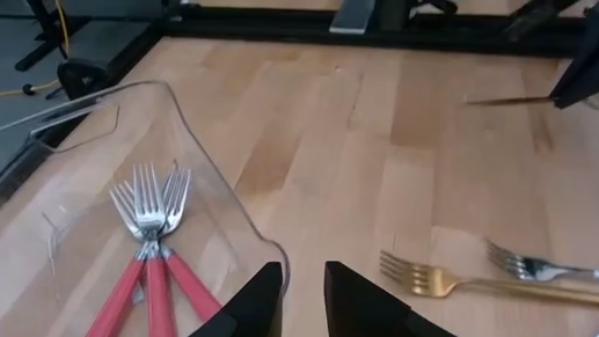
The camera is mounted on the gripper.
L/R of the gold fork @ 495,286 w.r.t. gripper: right
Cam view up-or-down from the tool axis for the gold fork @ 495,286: down
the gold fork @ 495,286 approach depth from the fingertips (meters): 0.151
